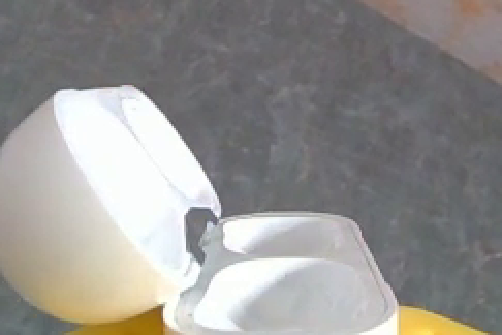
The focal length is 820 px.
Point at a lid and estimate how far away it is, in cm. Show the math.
Position in the image: (93, 185)
Opposite edges: (26, 118), (164, 302)
Size in pixels = sqrt((164 - 26)^2 + (302 - 118)^2) = 230 px
Physical size: about 2.0 cm
Depth = focal length * physical size / size in pixels = 820 * 2.0 / 230 = 7.1 cm
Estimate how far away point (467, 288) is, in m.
0.511
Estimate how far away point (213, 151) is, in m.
0.530
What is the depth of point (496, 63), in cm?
76.6
